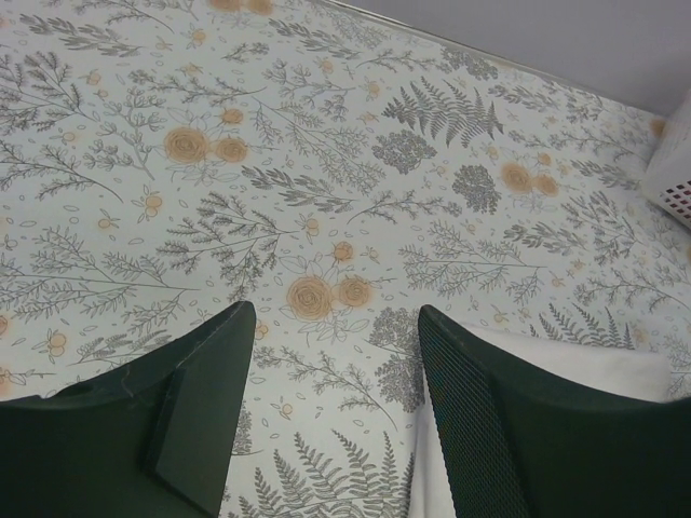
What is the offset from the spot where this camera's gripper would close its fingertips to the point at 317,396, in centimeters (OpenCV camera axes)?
(-1.4, 8.8, 18.7)

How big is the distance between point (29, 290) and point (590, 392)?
35.9cm

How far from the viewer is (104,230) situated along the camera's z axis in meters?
0.340

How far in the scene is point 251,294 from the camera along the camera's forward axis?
1.157 ft

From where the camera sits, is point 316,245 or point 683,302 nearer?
point 316,245

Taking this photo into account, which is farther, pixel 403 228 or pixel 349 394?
pixel 403 228

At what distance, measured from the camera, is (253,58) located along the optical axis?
446mm

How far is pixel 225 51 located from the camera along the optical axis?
440 millimetres

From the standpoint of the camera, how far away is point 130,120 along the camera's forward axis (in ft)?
1.254

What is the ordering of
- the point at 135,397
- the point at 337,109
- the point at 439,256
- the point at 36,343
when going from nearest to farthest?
the point at 135,397 < the point at 36,343 < the point at 439,256 < the point at 337,109

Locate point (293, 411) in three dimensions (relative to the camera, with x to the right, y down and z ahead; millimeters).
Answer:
(-34, 115, 327)

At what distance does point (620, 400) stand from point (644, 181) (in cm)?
57.1

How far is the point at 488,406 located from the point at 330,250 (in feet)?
1.023

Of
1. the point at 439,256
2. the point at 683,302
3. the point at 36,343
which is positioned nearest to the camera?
the point at 36,343

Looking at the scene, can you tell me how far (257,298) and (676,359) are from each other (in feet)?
1.462

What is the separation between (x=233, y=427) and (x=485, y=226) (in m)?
0.381

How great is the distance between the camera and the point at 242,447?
30.9 centimetres

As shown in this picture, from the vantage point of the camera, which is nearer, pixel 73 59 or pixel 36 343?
pixel 36 343

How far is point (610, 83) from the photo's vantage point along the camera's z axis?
60.8 cm

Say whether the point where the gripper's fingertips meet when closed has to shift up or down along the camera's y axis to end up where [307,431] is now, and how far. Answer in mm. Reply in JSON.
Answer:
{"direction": "down", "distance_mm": 111}

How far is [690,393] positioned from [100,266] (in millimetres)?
578

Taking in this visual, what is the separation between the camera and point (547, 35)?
0.555m

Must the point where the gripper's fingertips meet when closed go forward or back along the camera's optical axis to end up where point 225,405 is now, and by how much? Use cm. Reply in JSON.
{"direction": "back", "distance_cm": 3.5}

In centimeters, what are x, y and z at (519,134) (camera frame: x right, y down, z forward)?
(22.3, -15.7, 51.2)

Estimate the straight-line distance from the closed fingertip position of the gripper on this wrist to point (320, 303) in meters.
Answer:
0.217

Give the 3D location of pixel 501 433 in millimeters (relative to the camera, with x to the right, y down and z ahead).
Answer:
(29, 30, 73)

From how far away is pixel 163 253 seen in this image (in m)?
0.346
